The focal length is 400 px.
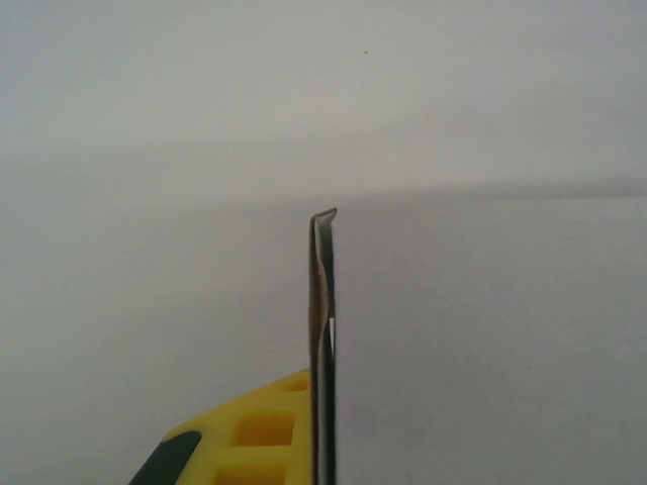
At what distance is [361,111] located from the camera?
0.839 feet

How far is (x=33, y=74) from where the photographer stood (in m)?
0.243

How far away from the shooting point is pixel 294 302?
0.606ft

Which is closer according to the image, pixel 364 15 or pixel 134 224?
pixel 134 224

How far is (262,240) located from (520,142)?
0.593 feet

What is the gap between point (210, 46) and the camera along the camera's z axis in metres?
0.274

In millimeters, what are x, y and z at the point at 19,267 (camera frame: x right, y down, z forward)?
(-138, 11, 180)

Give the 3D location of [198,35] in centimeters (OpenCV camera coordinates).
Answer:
(-8.6, -14.6, 27.9)

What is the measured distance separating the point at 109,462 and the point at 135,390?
26mm

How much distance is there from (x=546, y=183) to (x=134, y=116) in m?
0.251

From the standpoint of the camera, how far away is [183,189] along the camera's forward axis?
211 millimetres

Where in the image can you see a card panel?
(321, 303)

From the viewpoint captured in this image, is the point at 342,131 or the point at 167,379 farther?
the point at 342,131

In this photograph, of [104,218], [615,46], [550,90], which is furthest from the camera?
[615,46]

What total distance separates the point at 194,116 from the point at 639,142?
0.296 m

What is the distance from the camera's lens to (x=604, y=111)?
28.2 cm

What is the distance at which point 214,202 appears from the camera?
20.8 centimetres

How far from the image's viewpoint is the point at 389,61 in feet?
0.938
